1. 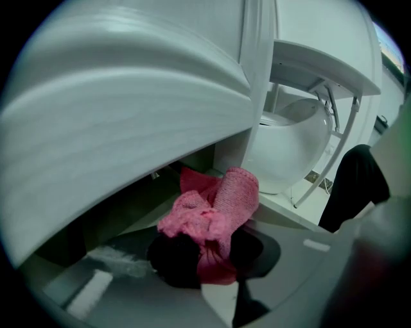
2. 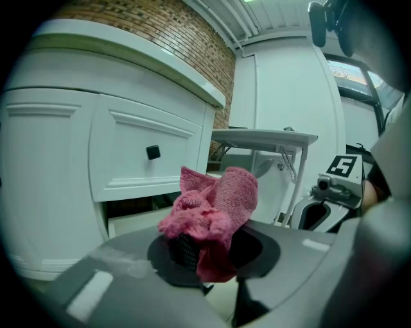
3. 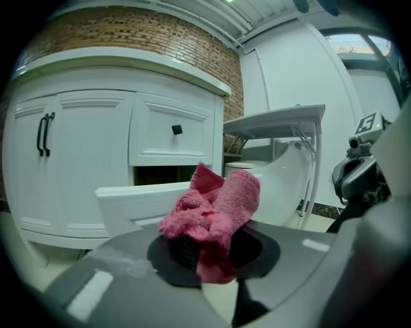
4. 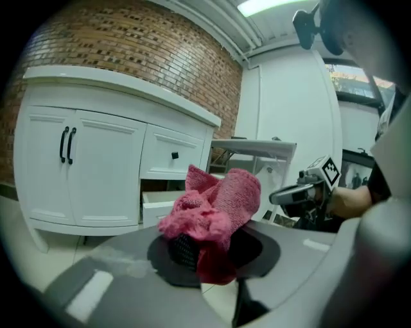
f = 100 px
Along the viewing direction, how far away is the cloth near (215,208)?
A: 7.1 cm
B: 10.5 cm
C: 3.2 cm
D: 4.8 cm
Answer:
A
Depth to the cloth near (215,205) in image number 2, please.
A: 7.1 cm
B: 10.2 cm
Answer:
A
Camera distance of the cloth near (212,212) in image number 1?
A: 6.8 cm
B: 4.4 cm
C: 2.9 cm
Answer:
A
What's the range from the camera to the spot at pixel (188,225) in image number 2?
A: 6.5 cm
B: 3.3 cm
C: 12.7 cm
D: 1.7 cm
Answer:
A
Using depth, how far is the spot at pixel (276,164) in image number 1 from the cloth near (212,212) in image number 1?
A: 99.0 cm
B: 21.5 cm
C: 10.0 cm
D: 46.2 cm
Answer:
D
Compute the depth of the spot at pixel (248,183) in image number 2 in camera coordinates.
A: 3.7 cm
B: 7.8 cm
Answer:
B
